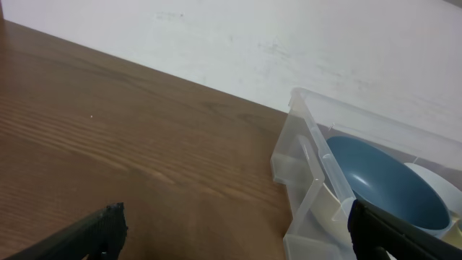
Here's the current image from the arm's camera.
**Question:** At what distance from the camera does the container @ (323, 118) appear, in centimetres? Just the number.
**Answer:** 40.3

**Question:** How far do I shift left or right to line up with the blue bowl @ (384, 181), in centimetres?
**Answer:** right: 23.8

**Question:** From the jaws, how far left or right is the container, in centimetres?
**Answer:** right: 15.5

